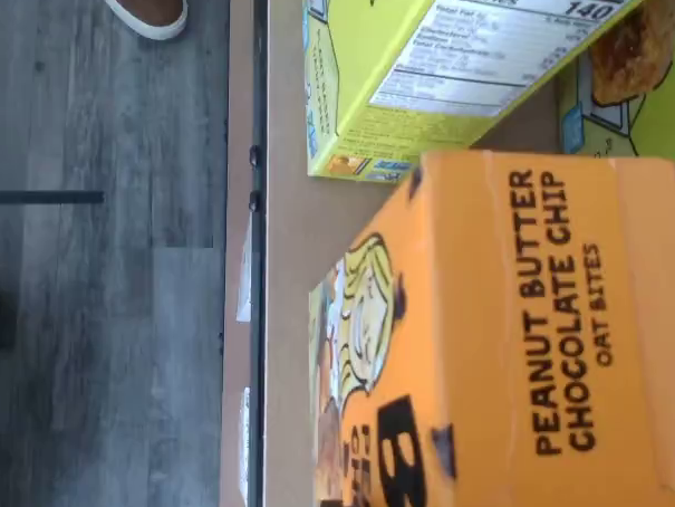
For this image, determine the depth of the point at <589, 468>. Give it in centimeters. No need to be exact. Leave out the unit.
10
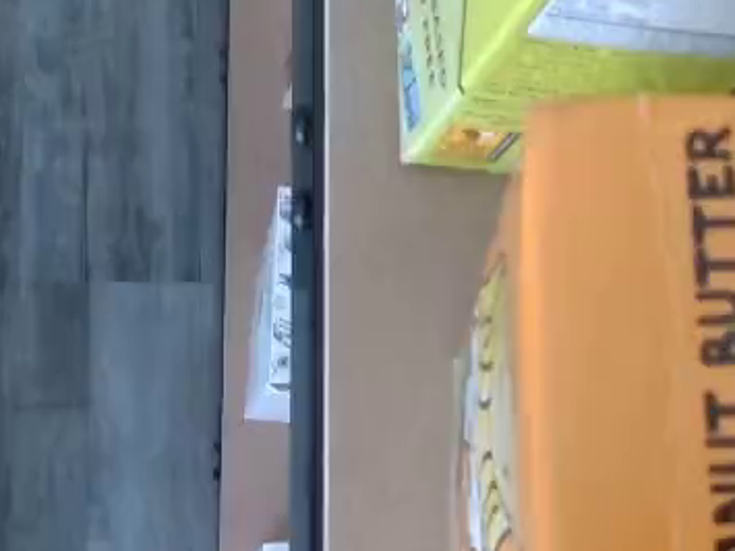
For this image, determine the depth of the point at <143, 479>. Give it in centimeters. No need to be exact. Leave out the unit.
96
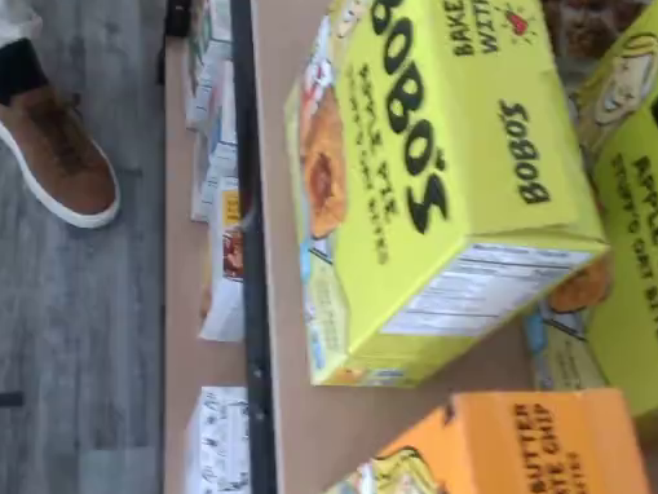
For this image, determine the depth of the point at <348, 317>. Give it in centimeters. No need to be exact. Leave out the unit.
30
